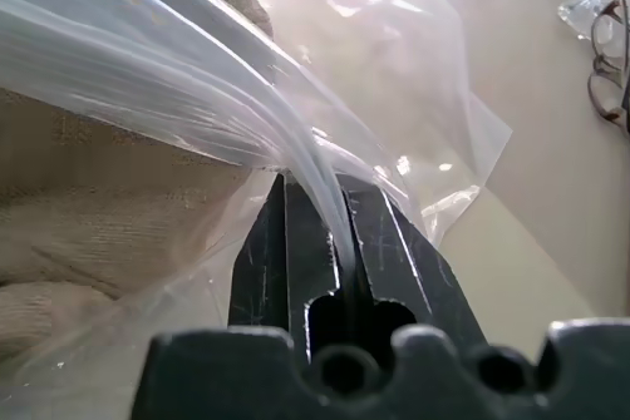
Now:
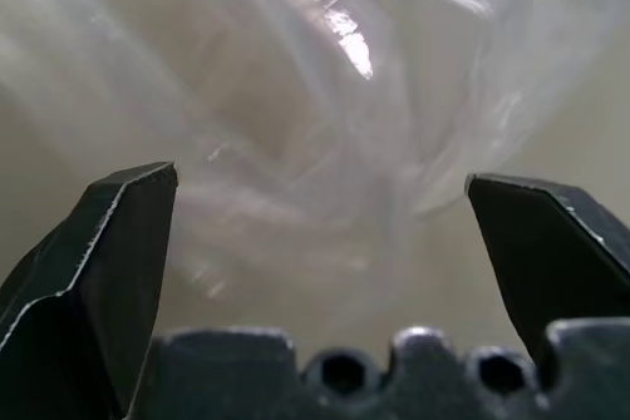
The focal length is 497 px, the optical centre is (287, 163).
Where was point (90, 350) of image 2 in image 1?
on the gripper
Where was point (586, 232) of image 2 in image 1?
on the gripper
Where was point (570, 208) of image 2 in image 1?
on the gripper
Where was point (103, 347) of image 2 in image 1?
on the gripper
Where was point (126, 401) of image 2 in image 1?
on the gripper
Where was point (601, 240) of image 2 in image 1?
on the gripper
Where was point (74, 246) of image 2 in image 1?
on the gripper
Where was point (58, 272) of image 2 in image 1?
on the gripper
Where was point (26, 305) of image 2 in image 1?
on the gripper
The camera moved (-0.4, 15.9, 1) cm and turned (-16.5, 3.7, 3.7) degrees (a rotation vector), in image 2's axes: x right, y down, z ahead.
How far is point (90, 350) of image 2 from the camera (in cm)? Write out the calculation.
In image 1: it moves with the camera, so can't triangulate
Depth by eye ~ 6.1 cm
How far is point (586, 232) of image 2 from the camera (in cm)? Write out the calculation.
In image 1: it moves with the camera, so can't triangulate
Depth by eye ~ 6.6 cm
